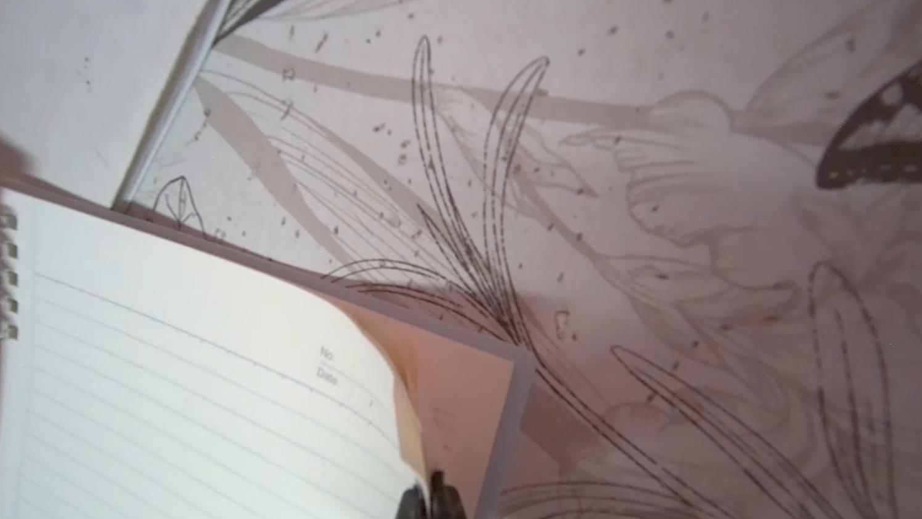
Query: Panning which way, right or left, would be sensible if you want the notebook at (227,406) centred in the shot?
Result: left
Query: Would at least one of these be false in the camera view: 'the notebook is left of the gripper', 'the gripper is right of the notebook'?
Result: no
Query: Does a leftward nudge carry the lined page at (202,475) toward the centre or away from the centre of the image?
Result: away from the centre
